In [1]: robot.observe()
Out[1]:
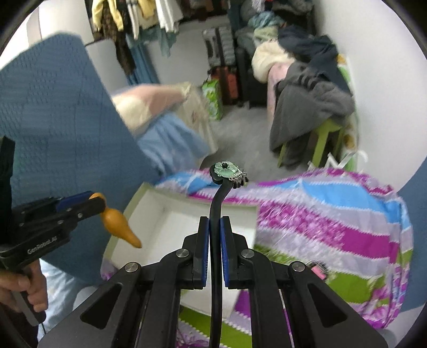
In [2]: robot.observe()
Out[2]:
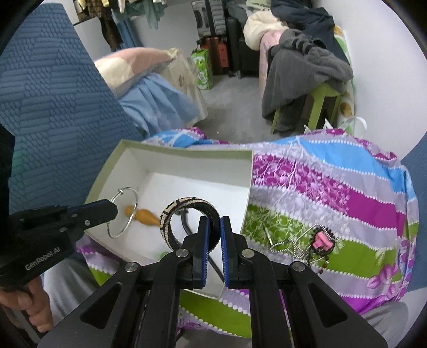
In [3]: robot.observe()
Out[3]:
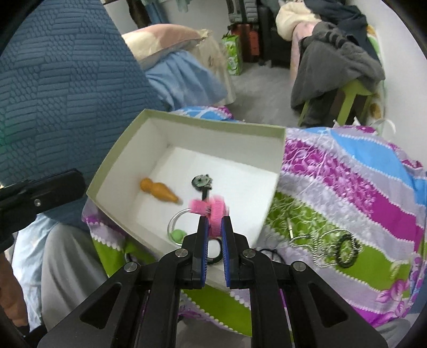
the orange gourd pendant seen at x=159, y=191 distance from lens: 278 millimeters
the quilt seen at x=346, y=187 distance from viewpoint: 221 millimeters
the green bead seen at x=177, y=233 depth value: 244 millimeters
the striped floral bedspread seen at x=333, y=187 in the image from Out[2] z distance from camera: 263 millimeters
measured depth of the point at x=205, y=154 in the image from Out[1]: 702 millimeters
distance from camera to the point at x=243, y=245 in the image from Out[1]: 89 millimeters
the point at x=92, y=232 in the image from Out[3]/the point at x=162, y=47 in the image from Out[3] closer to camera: the point at x=92, y=232 in the image from Out[3]
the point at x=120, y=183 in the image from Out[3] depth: 262 millimeters
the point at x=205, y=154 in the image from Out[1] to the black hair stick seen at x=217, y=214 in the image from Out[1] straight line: 595 millimeters
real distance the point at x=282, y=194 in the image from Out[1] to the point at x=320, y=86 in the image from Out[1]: 519 millimeters
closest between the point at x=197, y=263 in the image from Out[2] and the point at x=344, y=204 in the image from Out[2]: the point at x=197, y=263 in the image from Out[2]
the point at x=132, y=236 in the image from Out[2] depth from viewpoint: 282 millimeters
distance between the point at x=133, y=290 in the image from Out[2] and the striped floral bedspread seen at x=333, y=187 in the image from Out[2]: 350 millimeters
